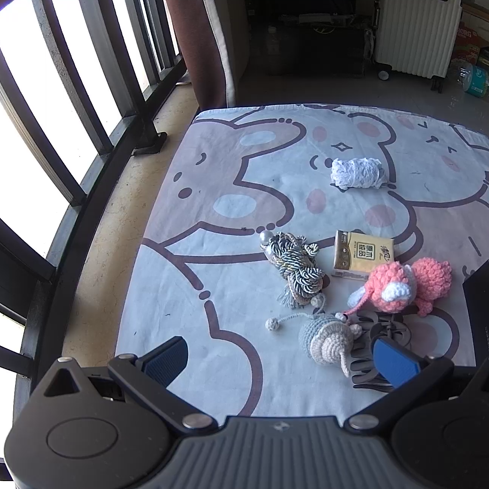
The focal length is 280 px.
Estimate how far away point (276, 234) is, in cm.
34.1
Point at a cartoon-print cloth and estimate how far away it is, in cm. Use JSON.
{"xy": [246, 170], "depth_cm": 44.0}
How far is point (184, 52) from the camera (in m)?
0.462
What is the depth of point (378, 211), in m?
0.384
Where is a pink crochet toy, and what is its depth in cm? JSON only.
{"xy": [393, 285], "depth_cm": 23.8}
